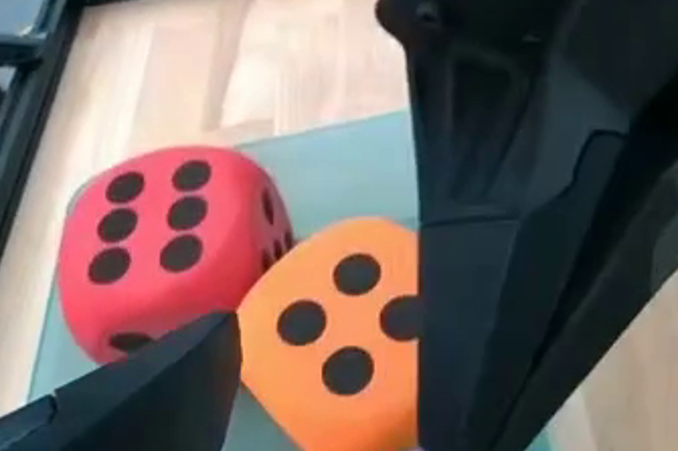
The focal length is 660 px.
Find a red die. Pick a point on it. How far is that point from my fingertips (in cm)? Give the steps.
Where the fingertips would meet: at (468, 330), depth ≈ 11.0 cm
Red die: at (175, 235), depth ≈ 23.1 cm
Forward = object depth − fingertip depth = 23.1 − 11.0 = 12.1 cm
Right of the fingertips ≈ -9.2 cm
Down from the fingertips ≈ -1.2 cm
Total distance = √(forward² + right² + down²) = √(12.1² + (-9.2)² + (-1.2)²) = 15.2 cm
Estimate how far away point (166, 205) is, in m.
0.240
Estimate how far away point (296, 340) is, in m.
0.207
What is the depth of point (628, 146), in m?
0.098
